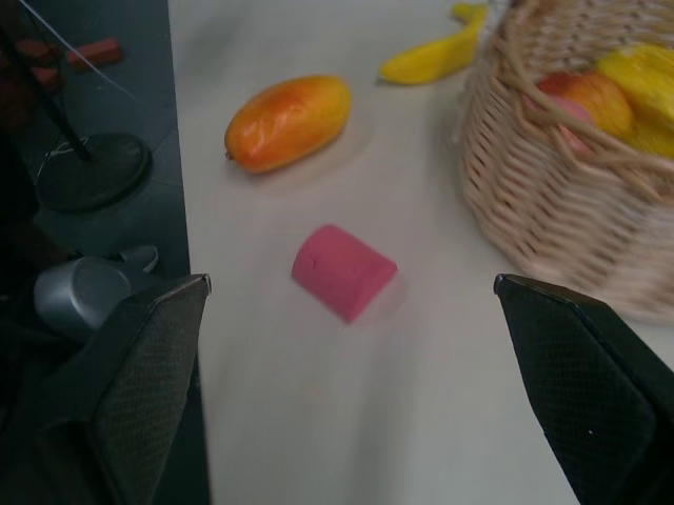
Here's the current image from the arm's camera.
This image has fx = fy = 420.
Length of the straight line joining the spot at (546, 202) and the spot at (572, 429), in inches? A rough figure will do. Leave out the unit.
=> 7
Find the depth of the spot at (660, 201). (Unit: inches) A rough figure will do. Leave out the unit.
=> 7
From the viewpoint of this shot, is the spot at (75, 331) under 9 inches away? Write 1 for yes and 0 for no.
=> 0
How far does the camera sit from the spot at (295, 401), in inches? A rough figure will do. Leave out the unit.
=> 9
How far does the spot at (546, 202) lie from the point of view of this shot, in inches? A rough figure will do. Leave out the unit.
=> 9
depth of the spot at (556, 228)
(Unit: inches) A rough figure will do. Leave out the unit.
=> 9
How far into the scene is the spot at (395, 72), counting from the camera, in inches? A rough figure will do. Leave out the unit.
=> 14
